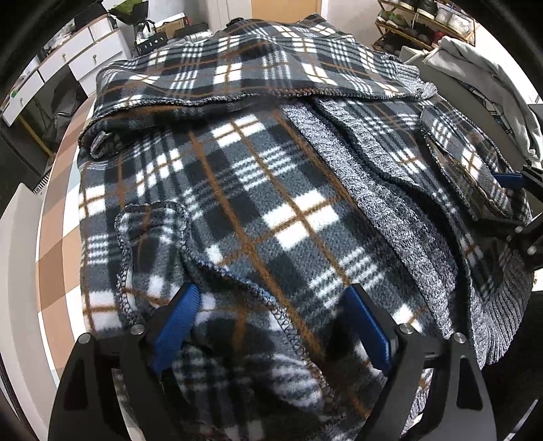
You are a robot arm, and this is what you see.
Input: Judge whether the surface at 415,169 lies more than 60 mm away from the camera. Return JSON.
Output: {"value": true}
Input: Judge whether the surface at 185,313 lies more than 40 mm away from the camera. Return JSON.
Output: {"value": true}
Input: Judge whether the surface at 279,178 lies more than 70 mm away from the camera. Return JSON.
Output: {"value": true}
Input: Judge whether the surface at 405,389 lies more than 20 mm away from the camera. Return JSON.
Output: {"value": true}
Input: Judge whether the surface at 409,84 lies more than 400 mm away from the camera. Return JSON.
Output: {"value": false}
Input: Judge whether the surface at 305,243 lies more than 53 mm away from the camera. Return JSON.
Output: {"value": true}
